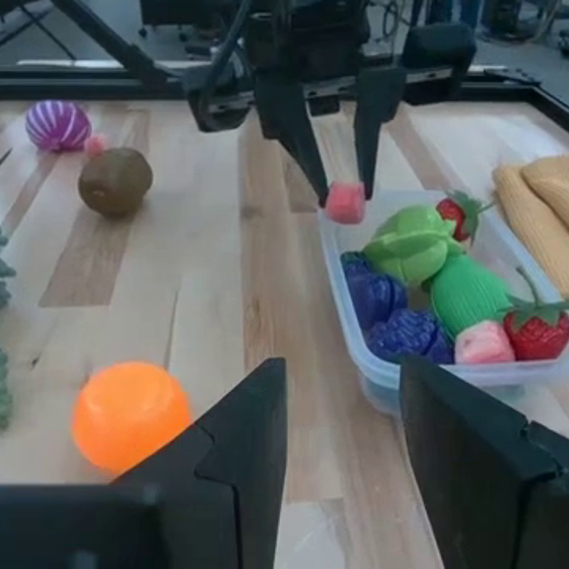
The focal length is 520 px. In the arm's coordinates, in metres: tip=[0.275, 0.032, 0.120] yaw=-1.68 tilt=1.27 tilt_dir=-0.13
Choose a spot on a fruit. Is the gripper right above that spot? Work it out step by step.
Fruit: at (345, 201)
Where the gripper would land: below the picture
Error right in the picture ≈ 0.024 m
Error up in the picture ≈ 0.207 m
Picture right, in the arm's axes = (cos(yaw), sin(yaw)) = (cos(-1.68), sin(-1.68)) = (-0.109, -0.994)
Picture up, in the arm's axes = (-sin(yaw), cos(yaw)) = (0.994, -0.109)
Move = error right × picture right + error up × picture up = 0.024 × (-0.109, -0.994) + 0.207 × (0.994, -0.109) = (0.203, -0.046) m
New position = tip + move = (0.275, 0.032) + (0.203, -0.046) = (0.478, -0.014) m
Length of the move = √(0.203² + (-0.046)²) = 0.208 m
Lined up (within 0.02 m)? 0.208 ≥ 0.02, so no
